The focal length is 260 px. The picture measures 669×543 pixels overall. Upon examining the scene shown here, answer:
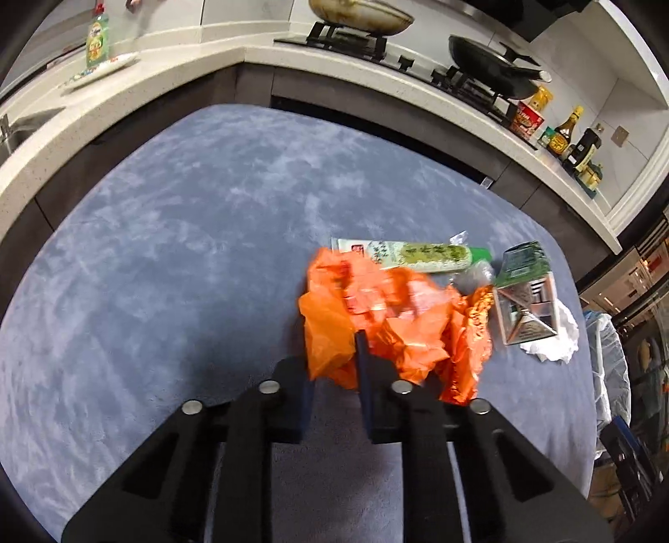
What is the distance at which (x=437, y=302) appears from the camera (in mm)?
140

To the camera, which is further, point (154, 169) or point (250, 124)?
point (250, 124)

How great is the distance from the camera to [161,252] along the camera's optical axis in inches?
6.50

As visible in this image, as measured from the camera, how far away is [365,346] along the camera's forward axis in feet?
0.348

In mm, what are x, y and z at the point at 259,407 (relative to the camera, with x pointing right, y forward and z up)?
(-22, 67, -41)

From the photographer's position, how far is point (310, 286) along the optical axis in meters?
0.145

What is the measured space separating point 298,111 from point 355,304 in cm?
55.3

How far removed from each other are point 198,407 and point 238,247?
0.451 feet

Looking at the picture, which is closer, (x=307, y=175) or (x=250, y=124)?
(x=307, y=175)

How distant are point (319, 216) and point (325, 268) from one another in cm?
7.6

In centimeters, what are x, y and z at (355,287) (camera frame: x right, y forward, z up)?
(1.1, 14.3, -0.9)

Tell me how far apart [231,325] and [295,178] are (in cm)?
16.0

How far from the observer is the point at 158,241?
16.9 cm

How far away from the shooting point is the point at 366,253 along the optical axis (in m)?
0.198

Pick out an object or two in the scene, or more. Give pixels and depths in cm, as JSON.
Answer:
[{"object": "green tube", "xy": [422, 255], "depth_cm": 19.9}, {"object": "orange plastic bag", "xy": [389, 318], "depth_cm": 12.8}]

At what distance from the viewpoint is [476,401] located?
0.066 metres

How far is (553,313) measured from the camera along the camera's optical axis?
0.390 ft

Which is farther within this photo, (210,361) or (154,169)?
(154,169)
